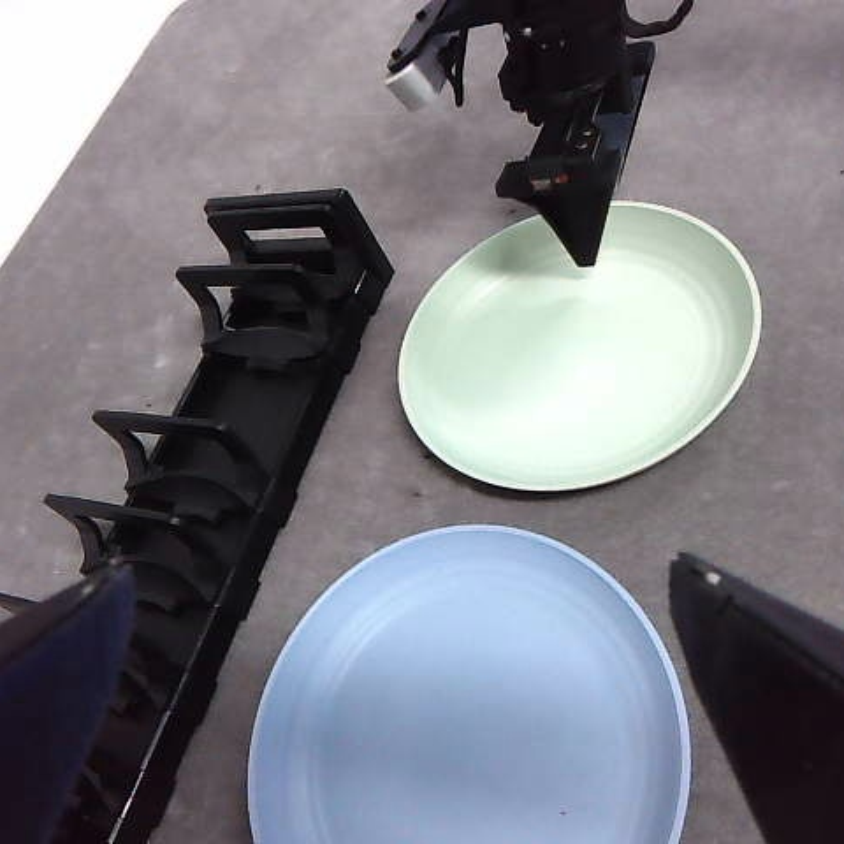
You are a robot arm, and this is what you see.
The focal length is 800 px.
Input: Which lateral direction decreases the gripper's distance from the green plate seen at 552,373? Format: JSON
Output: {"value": "right"}
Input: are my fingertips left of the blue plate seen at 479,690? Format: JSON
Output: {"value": true}
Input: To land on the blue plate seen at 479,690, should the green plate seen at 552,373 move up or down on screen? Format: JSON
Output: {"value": "down"}
